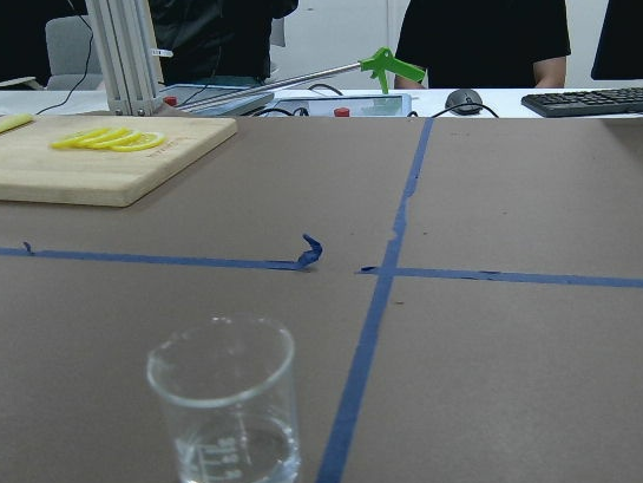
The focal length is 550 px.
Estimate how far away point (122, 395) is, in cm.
26.3
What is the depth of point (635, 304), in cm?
31.7
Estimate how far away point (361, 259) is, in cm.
37.6
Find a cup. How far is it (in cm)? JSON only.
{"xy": [221, 377], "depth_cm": 22.2}
